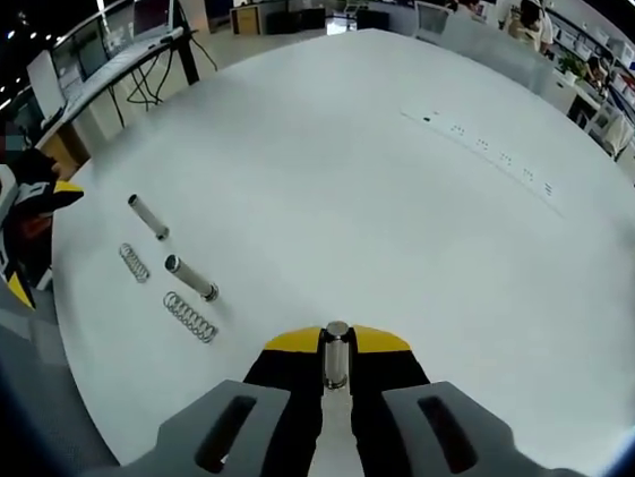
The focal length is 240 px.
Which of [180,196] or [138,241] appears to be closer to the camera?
[138,241]

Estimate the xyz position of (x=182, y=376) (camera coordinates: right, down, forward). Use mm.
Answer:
(-108, 112, 146)

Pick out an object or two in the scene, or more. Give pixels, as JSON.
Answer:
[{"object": "held pin", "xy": [335, 354]}]

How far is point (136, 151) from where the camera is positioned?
12.09 inches

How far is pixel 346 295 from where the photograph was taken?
0.179 m

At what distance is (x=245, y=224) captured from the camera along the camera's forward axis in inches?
8.53

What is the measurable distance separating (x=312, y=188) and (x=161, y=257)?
170 mm

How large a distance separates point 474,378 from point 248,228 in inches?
9.21

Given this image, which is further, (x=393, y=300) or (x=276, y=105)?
(x=276, y=105)

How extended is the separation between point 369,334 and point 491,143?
1.171ft

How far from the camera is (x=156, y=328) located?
166 millimetres

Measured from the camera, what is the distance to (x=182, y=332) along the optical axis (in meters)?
0.165

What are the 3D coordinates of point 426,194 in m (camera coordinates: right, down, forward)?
(0.112, -0.045, 0.226)

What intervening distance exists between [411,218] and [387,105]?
0.219 metres

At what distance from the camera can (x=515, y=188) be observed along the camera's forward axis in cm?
22.8

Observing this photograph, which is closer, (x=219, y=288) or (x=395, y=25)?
(x=219, y=288)

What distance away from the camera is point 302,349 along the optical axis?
0.087m

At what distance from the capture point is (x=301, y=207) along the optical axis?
8.78 inches
